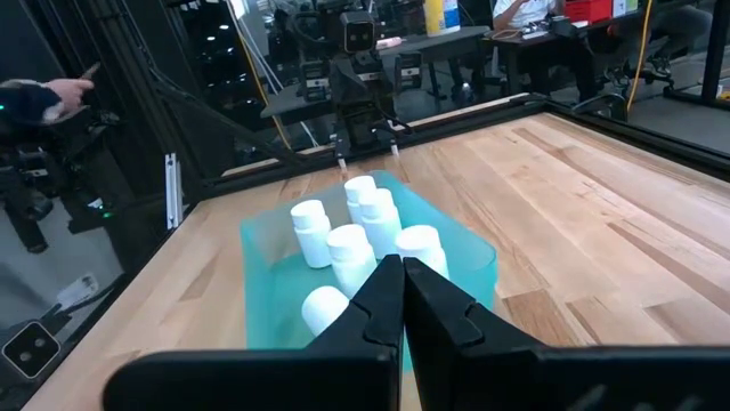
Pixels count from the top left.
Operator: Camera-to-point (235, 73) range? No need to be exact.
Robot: Depth: 3.5 m.
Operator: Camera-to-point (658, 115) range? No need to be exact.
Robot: Depth: 2.8 m.
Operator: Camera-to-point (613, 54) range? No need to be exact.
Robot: Depth: 2.7 m.
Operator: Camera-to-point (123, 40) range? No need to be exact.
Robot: Depth: 0.6 m.
